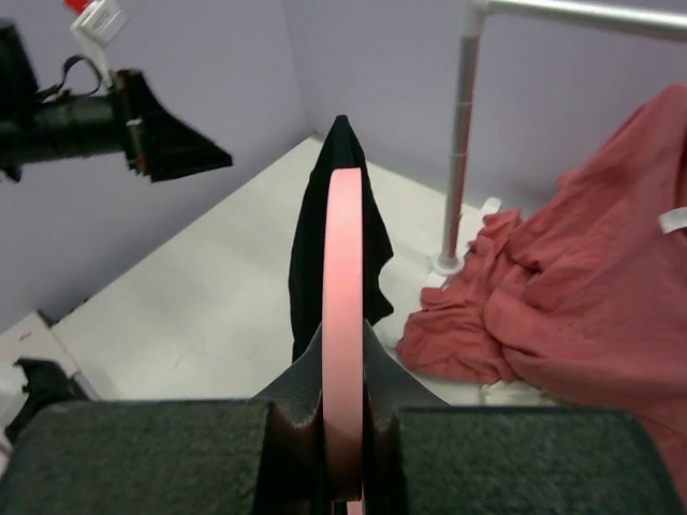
[request] The spot at (267, 236) and the spot at (90, 309): distance?
[1] 12 cm
[2] 7 cm
[3] 36 cm
[4] 21 cm
[reply] 3
[request] Roughly how far is the spot at (353, 485) from the spot at (622, 111) in the actual scene?
[1] 31 cm
[2] 68 cm
[reply] 2
[request] How far away from the viewer does the spot at (90, 309) sit?
[1] 152 cm
[2] 79 cm
[3] 41 cm
[4] 291 cm
[reply] 2
[request] Where along the depth axis is the spot at (622, 111), counting from the camera?
[1] 58 cm
[2] 27 cm
[3] 13 cm
[4] 6 cm
[reply] 1
